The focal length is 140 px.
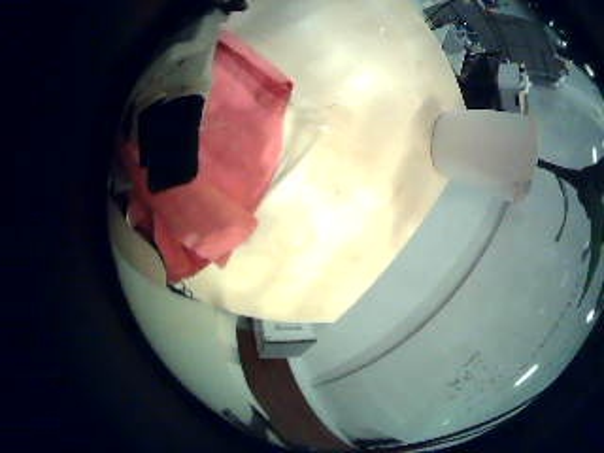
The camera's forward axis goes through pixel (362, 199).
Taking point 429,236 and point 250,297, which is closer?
point 250,297

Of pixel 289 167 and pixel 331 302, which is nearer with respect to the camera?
pixel 289 167

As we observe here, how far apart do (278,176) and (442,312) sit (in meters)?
0.85

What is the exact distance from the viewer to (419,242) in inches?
30.41

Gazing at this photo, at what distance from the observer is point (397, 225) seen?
0.32 metres

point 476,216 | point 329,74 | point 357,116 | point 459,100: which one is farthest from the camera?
point 476,216

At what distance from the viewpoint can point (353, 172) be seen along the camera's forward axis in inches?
8.52

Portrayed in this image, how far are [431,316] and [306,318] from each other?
0.62 metres

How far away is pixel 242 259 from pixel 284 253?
7.0cm

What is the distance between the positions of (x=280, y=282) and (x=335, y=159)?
24.2 centimetres

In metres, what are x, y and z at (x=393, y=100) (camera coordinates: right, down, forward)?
(0.051, -0.163, 0.202)

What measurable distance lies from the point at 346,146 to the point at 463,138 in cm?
21.4

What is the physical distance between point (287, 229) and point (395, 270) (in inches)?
30.19

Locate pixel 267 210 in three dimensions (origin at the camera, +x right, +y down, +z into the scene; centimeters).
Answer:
(-12.9, 1.5, 16.9)

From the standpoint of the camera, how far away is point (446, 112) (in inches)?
10.28

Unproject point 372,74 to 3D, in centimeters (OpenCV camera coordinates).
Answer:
(1.6, -18.7, 16.8)

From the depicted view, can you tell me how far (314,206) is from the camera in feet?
0.67

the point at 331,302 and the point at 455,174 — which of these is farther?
the point at 331,302

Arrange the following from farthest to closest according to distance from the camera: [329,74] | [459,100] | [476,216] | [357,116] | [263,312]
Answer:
[476,216] → [459,100] → [263,312] → [357,116] → [329,74]

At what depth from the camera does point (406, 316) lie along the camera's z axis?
0.61 m

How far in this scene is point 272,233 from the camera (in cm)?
18.4

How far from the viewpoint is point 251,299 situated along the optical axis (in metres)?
0.20

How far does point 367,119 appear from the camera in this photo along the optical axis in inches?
7.64
